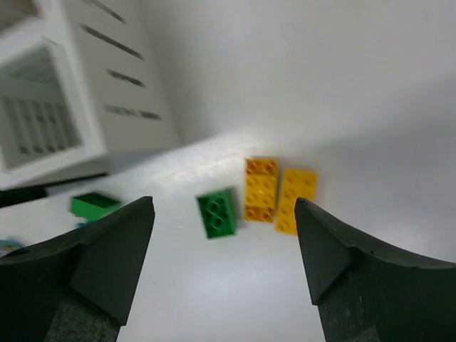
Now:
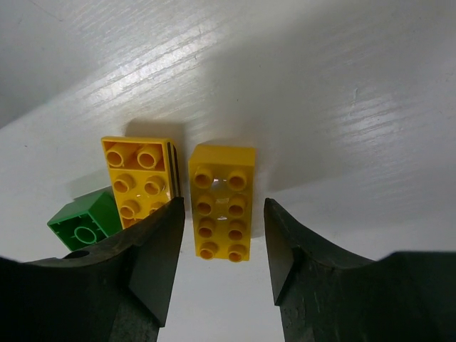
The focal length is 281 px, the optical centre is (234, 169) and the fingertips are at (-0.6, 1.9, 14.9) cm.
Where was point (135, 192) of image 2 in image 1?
[257, 187]
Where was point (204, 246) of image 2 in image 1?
[281, 224]
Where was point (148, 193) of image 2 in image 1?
[264, 188]
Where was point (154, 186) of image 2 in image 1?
[268, 184]
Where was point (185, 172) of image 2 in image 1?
[281, 179]
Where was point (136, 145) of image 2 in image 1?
[263, 162]
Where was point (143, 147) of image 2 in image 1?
[267, 164]
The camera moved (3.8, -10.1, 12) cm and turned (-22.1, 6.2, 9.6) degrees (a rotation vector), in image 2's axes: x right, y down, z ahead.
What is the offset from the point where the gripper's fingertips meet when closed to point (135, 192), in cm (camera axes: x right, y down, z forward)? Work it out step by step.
Match in image 1: (257, 187)
Lens distortion: small
Corrected for the turn = (257, 187) rotated by (22.1, -6.2, -9.6) degrees = (220, 74)
Disparity in y = 74 - 192 = -118 px
Pixels from centre = 74 - 169 = -95 px
Depth = (focal length * move down - pixels from centre * move ahead) / disparity = (281 * (-10.1) - (-95) * 12) / (-118) = (-2838.1 - (-1140)) / (-118) = -1698.1 / (-118) = 14.4 cm
Right of the camera = (x - centre x) * depth / focal length = (135 - 234) * 14.4 / 281 = -5.1 cm
Down from the camera = (y - centre y) * depth / focal length = (192 - 169) * 14.4 / 281 = 1.2 cm
From the fingertips = (right, down, depth) - fingertips = (-5.1, 1.2, 14.4) - (-0.6, 1.9, 14.9) = (-4.5, -0.7, -0.5) cm
Between the fingers? maybe
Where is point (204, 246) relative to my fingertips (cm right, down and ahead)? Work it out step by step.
Match in image 1: (281, 224)
Lens distortion: small
Corrected for the turn = (281, 224) rotated by (22.1, -6.2, -9.6) degrees = (249, 109)
Disparity in y = 109 - 246 = -137 px
Pixels from centre = 109 - 169 = -60 px
Depth = (focal length * move down - pixels from centre * move ahead) / disparity = (281 * (-10.1) - (-60) * 12) / (-137) = (-2838.1 - (-720)) / (-137) = -2118.1 / (-137) = 15.5 cm
Right of the camera = (x - centre x) * depth / focal length = (204 - 234) * 15.5 / 281 = -1.7 cm
Down from the camera = (y - centre y) * depth / focal length = (246 - 169) * 15.5 / 281 = 4.2 cm
From the fingertips = (right, down, depth) - fingertips = (-1.7, 4.2, 15.5) - (-0.6, 1.9, 14.9) = (-1.1, 2.3, 0.6) cm
Between the fingers? no
